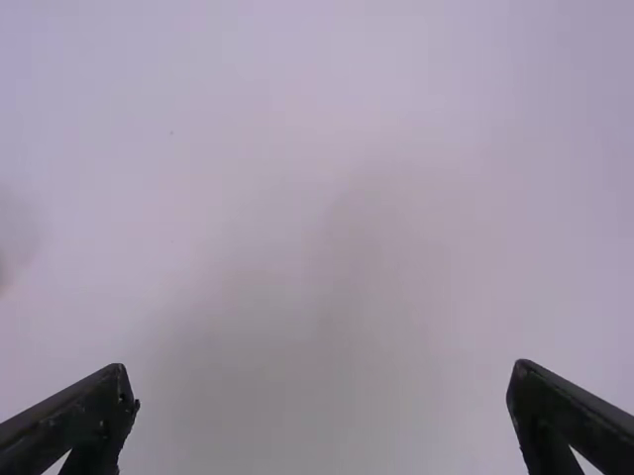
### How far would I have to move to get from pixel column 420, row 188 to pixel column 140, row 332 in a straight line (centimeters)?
15.4 cm.

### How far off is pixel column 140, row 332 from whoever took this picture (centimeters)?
17.0 cm.

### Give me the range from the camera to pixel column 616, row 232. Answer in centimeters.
23.2 cm.

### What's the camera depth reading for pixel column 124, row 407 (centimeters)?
9.2 cm.

